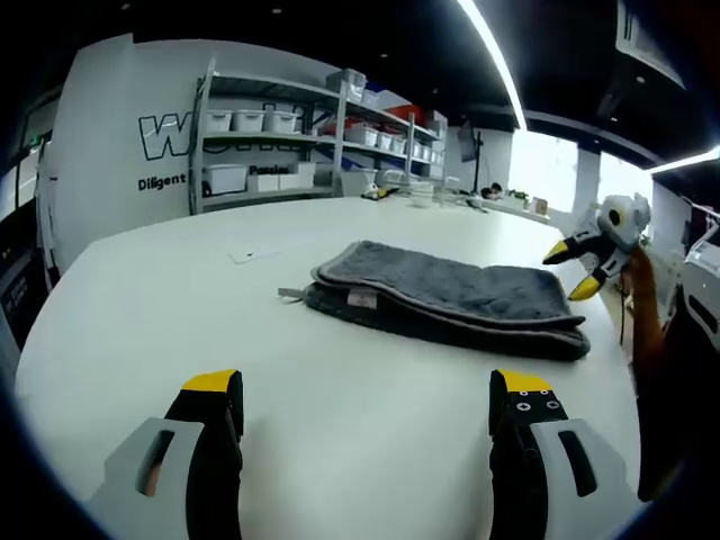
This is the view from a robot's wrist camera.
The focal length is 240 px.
foreground pick, the surface at (458, 285) vs the surface at (452, 120): the surface at (458, 285)
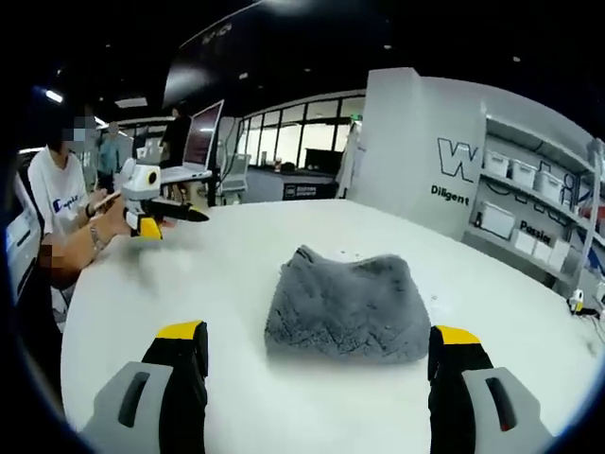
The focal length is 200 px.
foreground pick, the surface at (338, 177) vs the surface at (223, 344): the surface at (223, 344)
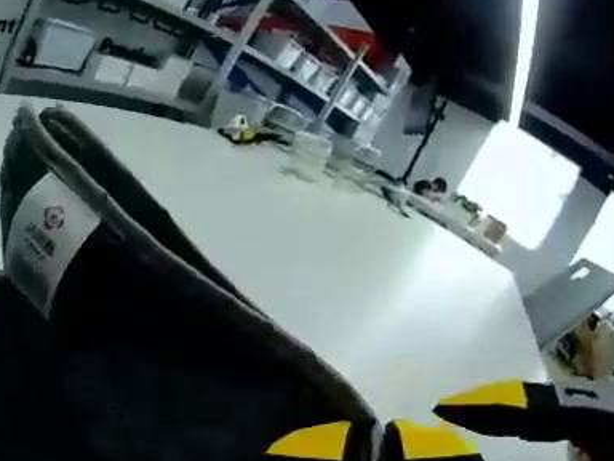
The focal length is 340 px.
foreground pick, the surface at (426, 175) vs the surface at (216, 194): the surface at (216, 194)
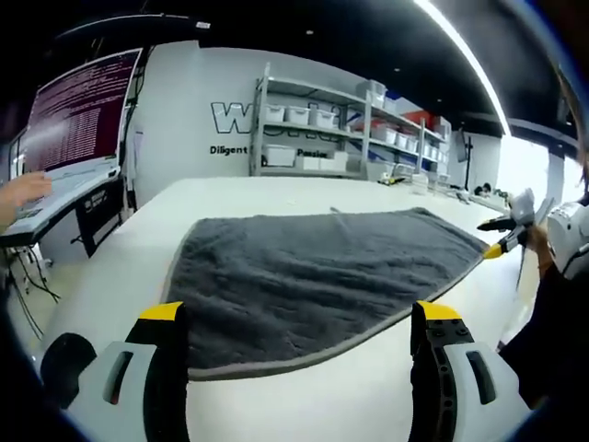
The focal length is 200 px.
foreground pick, the surface at (355, 315) vs the surface at (223, 68): the surface at (355, 315)
